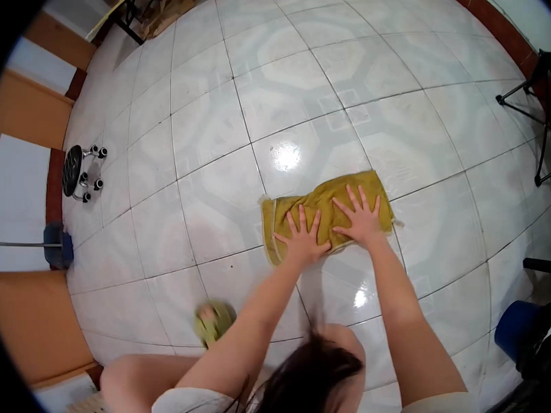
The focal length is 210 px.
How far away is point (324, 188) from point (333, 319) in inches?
14.33

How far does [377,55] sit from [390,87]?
15.9cm

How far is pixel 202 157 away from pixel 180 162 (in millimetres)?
101

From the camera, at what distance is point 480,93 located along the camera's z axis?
0.42m

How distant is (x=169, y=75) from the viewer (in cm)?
78.8

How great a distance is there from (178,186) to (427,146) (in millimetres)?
824

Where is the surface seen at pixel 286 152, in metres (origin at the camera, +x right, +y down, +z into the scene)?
(0.030, -0.154, 0.594)

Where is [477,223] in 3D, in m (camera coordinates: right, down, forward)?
(0.607, 0.054, 0.421)

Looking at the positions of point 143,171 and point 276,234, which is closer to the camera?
point 276,234

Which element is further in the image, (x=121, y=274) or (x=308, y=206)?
(x=121, y=274)

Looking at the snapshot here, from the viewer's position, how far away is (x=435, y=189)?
1.573ft

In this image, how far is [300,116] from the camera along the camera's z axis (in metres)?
0.59

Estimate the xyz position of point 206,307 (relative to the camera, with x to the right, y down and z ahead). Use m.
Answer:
(-0.206, 0.290, 0.544)

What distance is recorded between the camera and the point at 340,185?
1.757ft

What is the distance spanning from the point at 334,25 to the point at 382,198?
2.335 ft

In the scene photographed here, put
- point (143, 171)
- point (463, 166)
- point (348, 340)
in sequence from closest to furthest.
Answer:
point (348, 340) → point (463, 166) → point (143, 171)

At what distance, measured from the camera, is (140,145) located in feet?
2.55

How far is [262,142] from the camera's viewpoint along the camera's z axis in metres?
0.62

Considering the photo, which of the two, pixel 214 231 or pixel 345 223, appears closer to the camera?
pixel 345 223

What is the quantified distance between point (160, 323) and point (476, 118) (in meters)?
1.44

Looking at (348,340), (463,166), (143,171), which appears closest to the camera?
(348,340)

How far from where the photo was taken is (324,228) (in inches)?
21.14

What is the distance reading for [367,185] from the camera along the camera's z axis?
51.8cm
